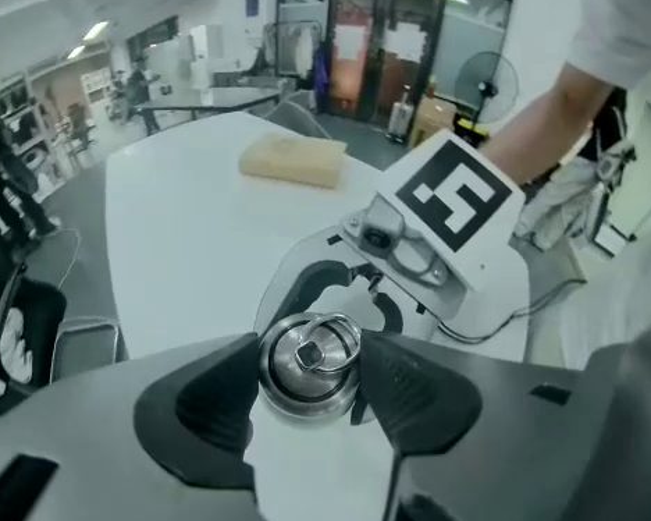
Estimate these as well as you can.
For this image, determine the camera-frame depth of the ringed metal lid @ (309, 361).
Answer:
Roughly 3.7 inches from the viewpoint.
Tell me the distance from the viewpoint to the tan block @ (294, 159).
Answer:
It's 18.8 inches away.
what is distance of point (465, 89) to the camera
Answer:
84.3 inches.
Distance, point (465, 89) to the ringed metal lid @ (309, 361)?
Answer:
The distance is about 149.1 inches.
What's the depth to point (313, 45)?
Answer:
The depth is 100.0 inches.
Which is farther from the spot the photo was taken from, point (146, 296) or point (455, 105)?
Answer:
I think point (455, 105).
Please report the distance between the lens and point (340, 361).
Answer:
Depth: 3.8 inches.
